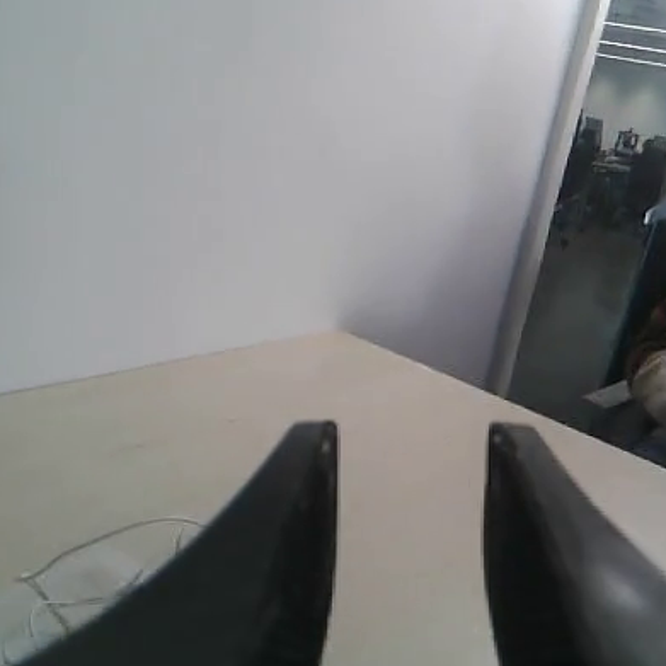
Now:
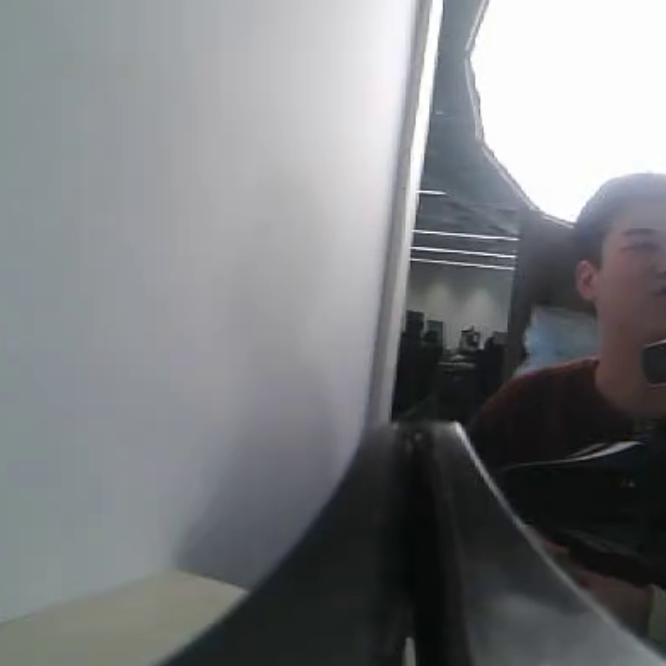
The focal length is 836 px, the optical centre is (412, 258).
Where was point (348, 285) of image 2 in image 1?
[529, 68]
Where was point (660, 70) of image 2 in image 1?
out of view
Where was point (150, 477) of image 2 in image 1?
[324, 243]
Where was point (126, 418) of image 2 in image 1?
[305, 183]
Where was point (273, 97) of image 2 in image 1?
out of view
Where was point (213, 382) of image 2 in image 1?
[387, 157]
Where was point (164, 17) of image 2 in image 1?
out of view
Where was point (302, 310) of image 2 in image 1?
[480, 91]
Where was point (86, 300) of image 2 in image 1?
[271, 57]
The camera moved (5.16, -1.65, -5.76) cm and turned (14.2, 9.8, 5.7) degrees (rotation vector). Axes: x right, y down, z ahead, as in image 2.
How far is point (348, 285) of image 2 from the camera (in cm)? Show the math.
In image 1: (529, 68)
Lens distortion: small
With the camera's turn undone = (529, 68) rotated by (-14.2, -9.8, -5.7) degrees = (375, 276)
Parallax in x = 375 − 348 = 27 px
Pixels from centre = 375 − 412 = -37 px
Depth = (focal length × move right − pixels from centre × move ahead) / parallax = (836 × 5.16 − (-37) × (-5.76)) / 27 = (4313.76 − 213.12) / 27 = 4100.64 / 27 = 151.9 cm
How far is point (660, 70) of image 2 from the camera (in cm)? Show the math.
In image 1: out of view, so can't triangulate
Estimated depth ≈ 170.6 cm
